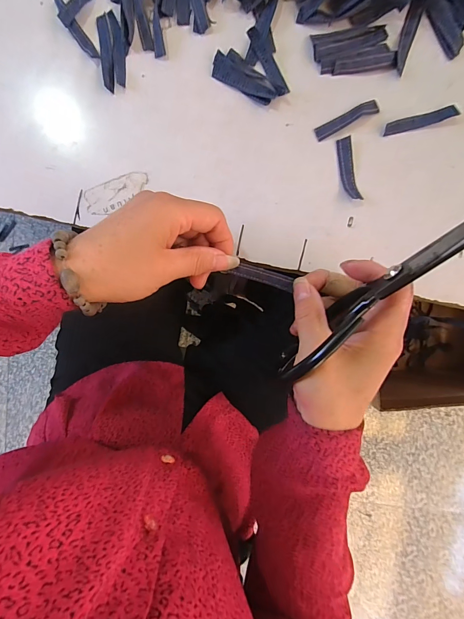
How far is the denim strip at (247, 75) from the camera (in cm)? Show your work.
Opposite edges: (212, 62), (277, 95)
True size ≈ 6.0 cm
Size in pixels = √((277 − 212)² + (95 − 62)²) = 73 px
Focal length ≈ 320 px
Depth = focal length × true size ÷ size in pixels = 320 × 6.0 ÷ 73 = 26.3 cm
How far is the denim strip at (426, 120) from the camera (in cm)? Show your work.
Opposite edges: (383, 131), (459, 110)
True size ≈ 6.6 cm
Size in pixels = √((459 − 383)² + (131 − 110)²) = 79 px
Depth = focal length × true size ÷ size in pixels = 320 × 6.6 ÷ 79 = 26.7 cm
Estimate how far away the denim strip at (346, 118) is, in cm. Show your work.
Opposite edges: (314, 135), (377, 104)
True size ≈ 5.8 cm
Size in pixels = √((377 − 314)² + (135 − 104)²) = 70 px
Depth = focal length × true size ÷ size in pixels = 320 × 5.8 ÷ 70 = 26.5 cm
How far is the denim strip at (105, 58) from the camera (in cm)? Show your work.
Opposite edges: (102, 14), (111, 93)
True size ≈ 6.5 cm
Size in pixels = √((111 − 102)² + (93 − 14)²) = 80 px
Depth = focal length × true size ÷ size in pixels = 320 × 6.5 ÷ 80 = 26.0 cm
